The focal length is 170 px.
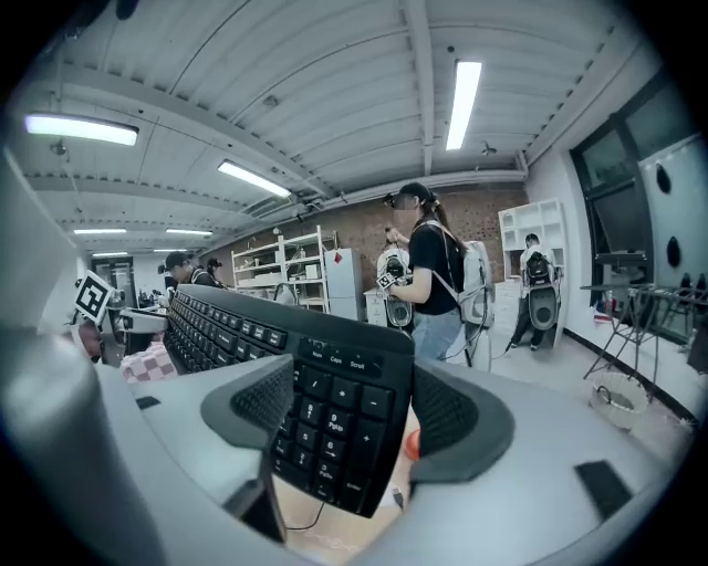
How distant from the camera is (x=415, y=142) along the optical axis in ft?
6.30

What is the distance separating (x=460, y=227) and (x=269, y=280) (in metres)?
4.10

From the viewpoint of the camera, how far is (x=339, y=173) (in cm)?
271.9

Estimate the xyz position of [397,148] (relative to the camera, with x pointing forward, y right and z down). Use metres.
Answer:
(2.092, 0.703, -1.943)

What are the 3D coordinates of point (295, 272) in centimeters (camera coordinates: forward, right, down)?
(388.2, -131.6, -12.8)

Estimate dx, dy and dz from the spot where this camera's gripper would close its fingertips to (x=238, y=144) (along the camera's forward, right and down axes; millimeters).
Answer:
(1263, -1267, -1569)

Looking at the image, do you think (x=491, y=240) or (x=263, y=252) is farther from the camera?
(x=263, y=252)

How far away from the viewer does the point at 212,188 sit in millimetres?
2334

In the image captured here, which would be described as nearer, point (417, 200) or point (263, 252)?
point (417, 200)

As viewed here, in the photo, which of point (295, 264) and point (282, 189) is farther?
point (295, 264)

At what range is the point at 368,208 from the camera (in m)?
3.25

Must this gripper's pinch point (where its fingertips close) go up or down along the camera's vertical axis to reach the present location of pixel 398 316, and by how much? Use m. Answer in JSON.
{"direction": "down", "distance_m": 0.465}

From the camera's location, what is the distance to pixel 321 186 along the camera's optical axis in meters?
2.96

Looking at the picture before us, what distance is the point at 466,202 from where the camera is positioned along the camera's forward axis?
100.75 inches

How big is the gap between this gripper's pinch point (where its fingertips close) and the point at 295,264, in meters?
3.93

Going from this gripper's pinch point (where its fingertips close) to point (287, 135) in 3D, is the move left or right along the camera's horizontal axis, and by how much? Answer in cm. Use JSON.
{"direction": "left", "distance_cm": 79.0}

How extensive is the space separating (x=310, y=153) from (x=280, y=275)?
2473 mm

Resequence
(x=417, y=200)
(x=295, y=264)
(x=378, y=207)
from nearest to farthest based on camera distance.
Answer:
(x=417, y=200)
(x=378, y=207)
(x=295, y=264)

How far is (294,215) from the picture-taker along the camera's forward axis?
129.54 inches

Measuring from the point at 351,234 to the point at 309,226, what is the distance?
1.12 meters

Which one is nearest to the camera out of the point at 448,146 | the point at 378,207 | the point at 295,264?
the point at 448,146

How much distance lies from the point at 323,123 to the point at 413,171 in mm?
1951

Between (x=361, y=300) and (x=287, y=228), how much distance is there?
2693 millimetres

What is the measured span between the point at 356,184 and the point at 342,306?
248.8cm

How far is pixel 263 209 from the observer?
3340 mm

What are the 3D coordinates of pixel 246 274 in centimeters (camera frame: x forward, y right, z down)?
(437.4, -303.0, -9.0)

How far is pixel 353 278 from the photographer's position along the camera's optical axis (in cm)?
285.3
